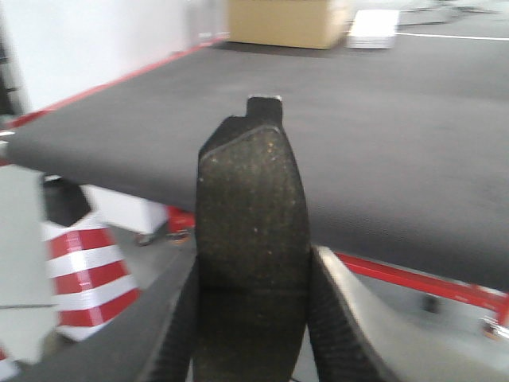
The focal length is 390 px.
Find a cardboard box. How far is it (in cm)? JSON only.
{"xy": [282, 22], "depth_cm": 151.1}
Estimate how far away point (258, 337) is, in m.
0.12
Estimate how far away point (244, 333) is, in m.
0.12
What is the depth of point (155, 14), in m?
1.43
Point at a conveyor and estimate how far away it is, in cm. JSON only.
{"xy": [398, 135], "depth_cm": 83.2}
